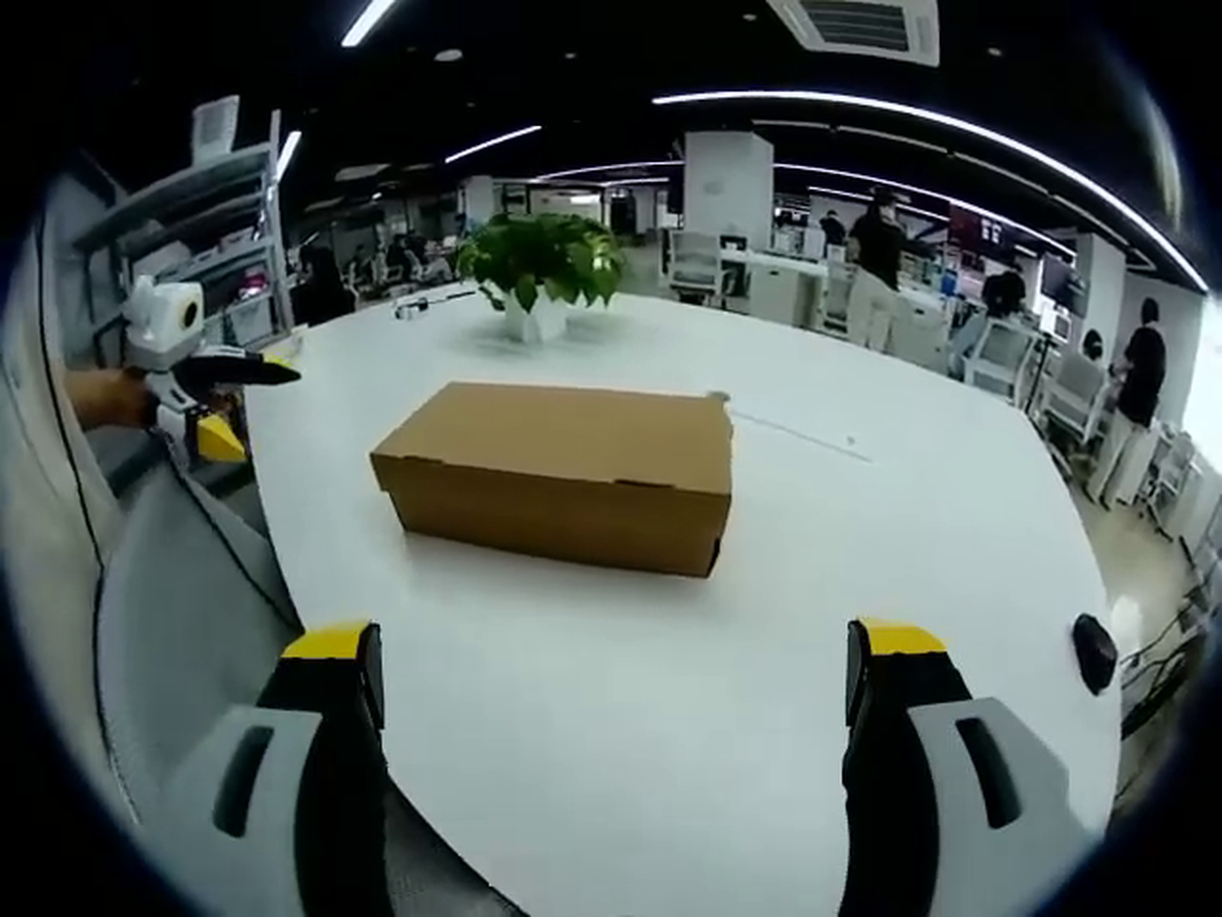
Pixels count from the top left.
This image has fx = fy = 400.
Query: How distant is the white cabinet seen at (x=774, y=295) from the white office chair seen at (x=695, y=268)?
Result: That's roughly 0.737 m.
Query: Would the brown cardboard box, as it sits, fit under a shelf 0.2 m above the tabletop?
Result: yes
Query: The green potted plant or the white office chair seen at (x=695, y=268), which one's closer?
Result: The green potted plant is nearer.
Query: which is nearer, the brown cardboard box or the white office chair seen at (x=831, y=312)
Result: Going with the brown cardboard box.
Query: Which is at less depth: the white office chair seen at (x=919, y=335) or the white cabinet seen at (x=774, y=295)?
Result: That's the white office chair.
